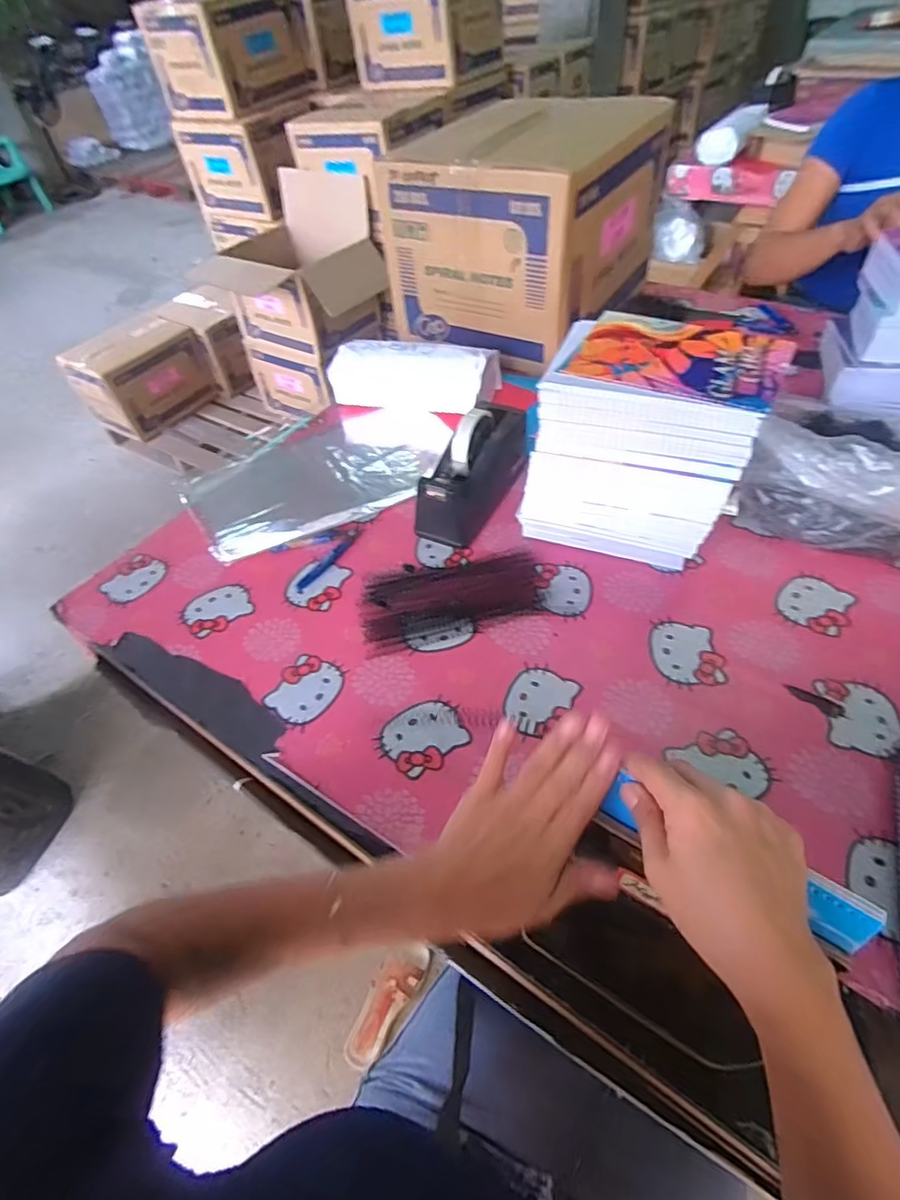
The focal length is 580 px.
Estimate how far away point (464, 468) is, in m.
0.707
